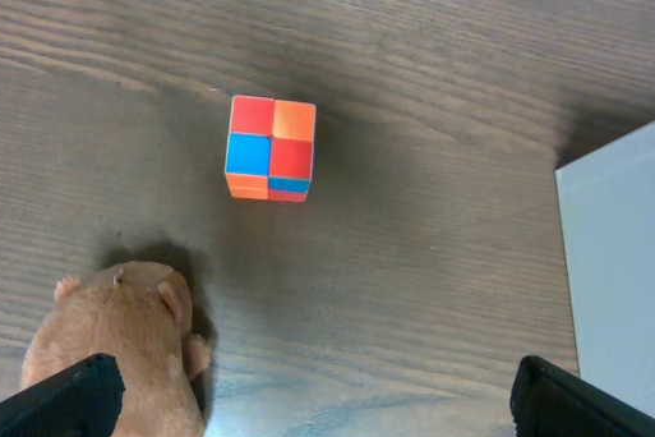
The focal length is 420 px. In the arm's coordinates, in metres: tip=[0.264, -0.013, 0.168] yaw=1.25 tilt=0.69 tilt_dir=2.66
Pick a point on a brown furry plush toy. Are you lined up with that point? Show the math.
Brown furry plush toy: pixel (121, 313)
Where the gripper would land, going straight down: (273, 343)
Error right in the picture ≈ -0.073 m
Error up in the picture ≈ 0.017 m
Picture right, in the arm's axes = (cos(yaw), sin(yaw)) = (cos(1.25), sin(1.25)) = (0.315, 0.949)
Picture up, in the arm's axes = (-sin(yaw), cos(yaw)) = (-0.949, 0.315)
Move = error right × picture right + error up × picture up = -0.073 × (0.315, 0.949) + 0.017 × (-0.949, 0.315) = (-0.039, -0.064) m
Goal = tip + move = (0.264, -0.013) + (-0.039, -0.064) = (0.225, -0.077) m
Length of the move = √((-0.039)² + (-0.064)²) = 0.075 m
Lined up (within 0.02 m)? 0.075 ≥ 0.02, so no
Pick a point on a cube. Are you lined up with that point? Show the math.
Cube: pixel (272, 127)
Where the gripper would land, going straight down: (273, 343)
Error right in the picture ≈ -0.006 m
Error up in the picture ≈ 0.125 m
Picture right, in the arm's axes = (cos(yaw), sin(yaw)) = (cos(1.25), sin(1.25)) = (0.315, 0.949)
Picture up, in the arm's axes = (-sin(yaw), cos(yaw)) = (-0.949, 0.315)
Move = error right × picture right + error up × picture up = -0.006 × (0.315, 0.949) + 0.125 × (-0.949, 0.315) = (-0.121, 0.034) m
Goal = tip + move = (0.264, -0.013) + (-0.121, 0.034) = (0.143, 0.021) m
Length of the move = √((-0.121)² + 0.034²) = 0.126 m
Lined up (within 0.02 m)? 0.126 ≥ 0.02, so no
